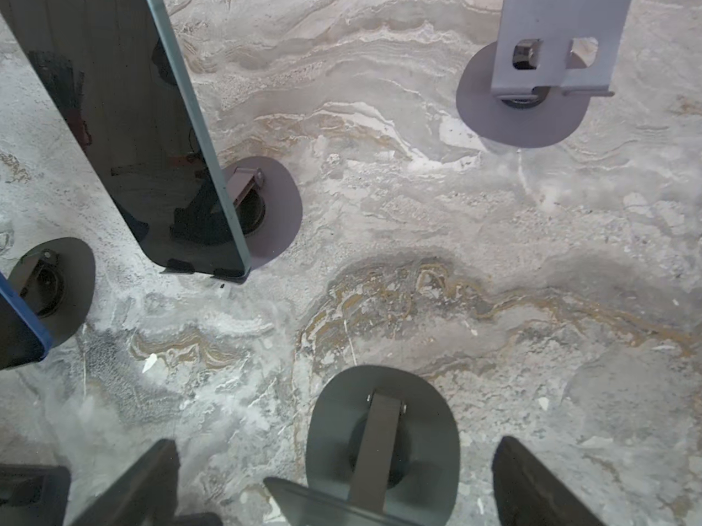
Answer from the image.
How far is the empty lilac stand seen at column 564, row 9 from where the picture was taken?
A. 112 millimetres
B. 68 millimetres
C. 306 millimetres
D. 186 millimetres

D

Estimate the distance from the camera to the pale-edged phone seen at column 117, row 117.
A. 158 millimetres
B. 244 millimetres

A

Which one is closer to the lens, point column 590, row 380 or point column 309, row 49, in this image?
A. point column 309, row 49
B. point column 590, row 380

B

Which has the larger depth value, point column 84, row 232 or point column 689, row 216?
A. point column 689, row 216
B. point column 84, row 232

B

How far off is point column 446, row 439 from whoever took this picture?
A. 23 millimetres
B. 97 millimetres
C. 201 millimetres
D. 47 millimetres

C

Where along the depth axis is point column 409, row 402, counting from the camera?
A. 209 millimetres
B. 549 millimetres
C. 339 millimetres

A

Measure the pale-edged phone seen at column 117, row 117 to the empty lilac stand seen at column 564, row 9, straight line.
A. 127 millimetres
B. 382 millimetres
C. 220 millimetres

C

